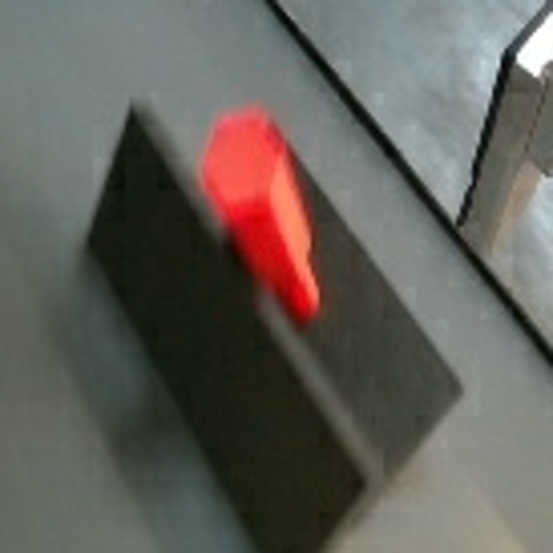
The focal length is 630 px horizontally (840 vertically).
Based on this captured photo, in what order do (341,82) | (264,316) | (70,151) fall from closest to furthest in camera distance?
(264,316)
(70,151)
(341,82)

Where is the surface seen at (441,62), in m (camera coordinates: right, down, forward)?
(0.114, -0.110, 0.420)

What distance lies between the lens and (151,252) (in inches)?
8.47

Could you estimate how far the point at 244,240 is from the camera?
182mm

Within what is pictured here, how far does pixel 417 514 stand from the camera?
24.8 cm

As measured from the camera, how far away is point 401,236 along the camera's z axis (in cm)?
36.5

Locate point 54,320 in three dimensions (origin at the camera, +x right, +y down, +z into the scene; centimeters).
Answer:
(-7.2, 1.0, 21.2)

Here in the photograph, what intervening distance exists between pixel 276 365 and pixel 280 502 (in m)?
0.032

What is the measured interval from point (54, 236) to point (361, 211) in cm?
18.0

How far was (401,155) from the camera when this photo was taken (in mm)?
409

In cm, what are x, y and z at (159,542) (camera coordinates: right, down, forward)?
(-3.3, 5.7, 18.9)

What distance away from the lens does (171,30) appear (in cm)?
36.0

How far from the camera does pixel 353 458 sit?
0.572 ft

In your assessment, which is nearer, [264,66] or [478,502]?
[478,502]

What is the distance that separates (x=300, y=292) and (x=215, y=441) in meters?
0.054

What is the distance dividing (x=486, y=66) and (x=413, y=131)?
0.203 ft

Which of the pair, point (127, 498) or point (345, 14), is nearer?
point (127, 498)

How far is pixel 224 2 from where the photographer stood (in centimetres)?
42.0

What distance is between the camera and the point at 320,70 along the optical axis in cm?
43.9

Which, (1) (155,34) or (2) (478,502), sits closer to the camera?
(2) (478,502)

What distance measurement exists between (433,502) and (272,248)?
0.391 feet

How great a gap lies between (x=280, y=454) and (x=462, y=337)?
176 millimetres

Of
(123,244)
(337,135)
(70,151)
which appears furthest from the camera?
(337,135)
